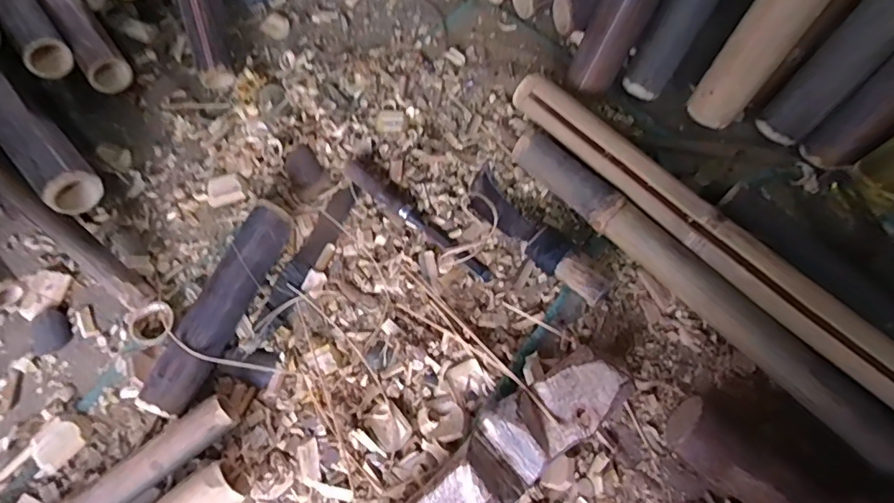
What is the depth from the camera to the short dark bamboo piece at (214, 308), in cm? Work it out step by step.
Edges: (280, 207), (158, 408)
Real size across the line of sight ~ 28.8 cm
Size in pixels = sqrt((280 - 158)**2 + (408 - 207)**2) = 235 px
Focal length ~ 480 px
Depth = focal length * real size / size in pixels = 480 * 28.8 / 235 = 58.8 cm
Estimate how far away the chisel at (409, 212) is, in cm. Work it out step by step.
Edges: (349, 160), (487, 282)
Real size across the line of sight ~ 24.6 cm
Size in pixels = sqrt((487 - 349)**2 + (282 - 160)**2) = 184 px
Depth = focal length * real size / size in pixels = 480 * 24.6 / 184 = 64.2 cm
